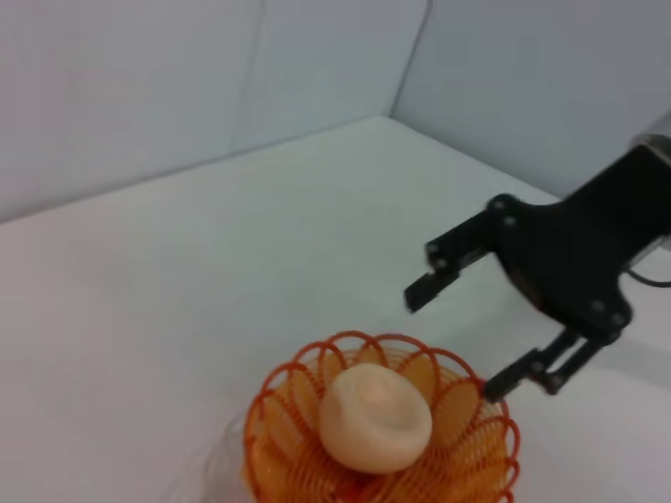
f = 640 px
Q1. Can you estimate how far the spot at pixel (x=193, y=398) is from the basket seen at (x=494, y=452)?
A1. 17.5 cm

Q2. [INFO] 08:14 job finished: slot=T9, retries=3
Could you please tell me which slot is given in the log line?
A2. Slot T9

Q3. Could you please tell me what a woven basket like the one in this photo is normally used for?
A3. It is normally used for holding or carrying things such as food or small items.

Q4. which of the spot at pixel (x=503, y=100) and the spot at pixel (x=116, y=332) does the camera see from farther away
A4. The spot at pixel (x=503, y=100)

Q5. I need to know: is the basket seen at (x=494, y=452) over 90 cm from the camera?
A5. No

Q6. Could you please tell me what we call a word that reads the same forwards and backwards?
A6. A palindrome

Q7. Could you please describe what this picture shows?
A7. A black robotic gripper is above a white surface near an orange basket with looped red edging, which holds a pale, rounded object.

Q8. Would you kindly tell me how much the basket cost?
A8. I'm afraid I can't tell the basket's price from a photo.

